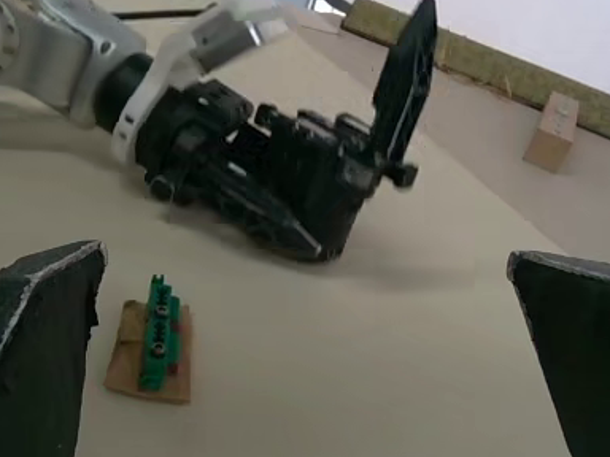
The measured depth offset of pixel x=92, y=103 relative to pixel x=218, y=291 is 4.8 centimeters.
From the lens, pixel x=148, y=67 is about 31.5 centimeters away.
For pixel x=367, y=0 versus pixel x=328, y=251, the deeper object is pixel x=367, y=0.
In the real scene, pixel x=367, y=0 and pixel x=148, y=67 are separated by 54.5 centimeters, point to point.
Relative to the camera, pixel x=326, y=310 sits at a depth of 28.6 centimeters.
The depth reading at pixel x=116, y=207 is 30.3 centimeters.
